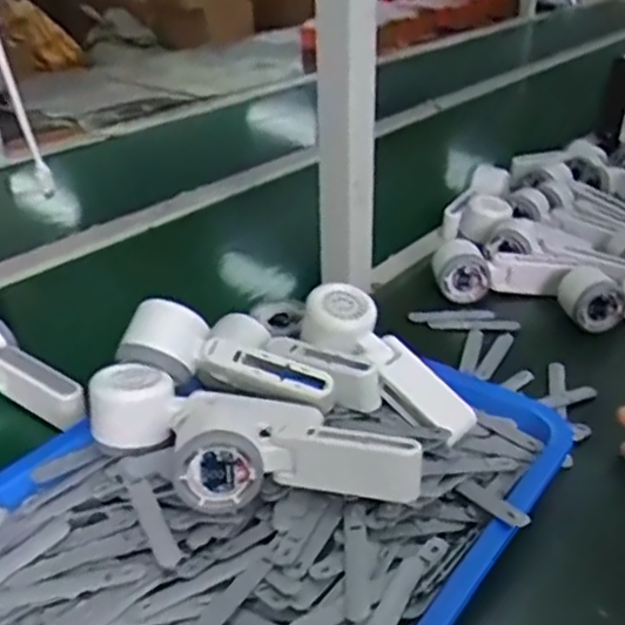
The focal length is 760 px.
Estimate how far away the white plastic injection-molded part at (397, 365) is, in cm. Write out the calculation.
Endpoints: (308, 295), (476, 422)
Actual size ≈ 16.9 cm
Size in pixels = sqrt((476 - 308)^2 + (422 - 295)^2) = 211 px
Distance from the camera = focal length * actual size / size in pixels = 760 * 16.9 / 211 = 60.9 cm
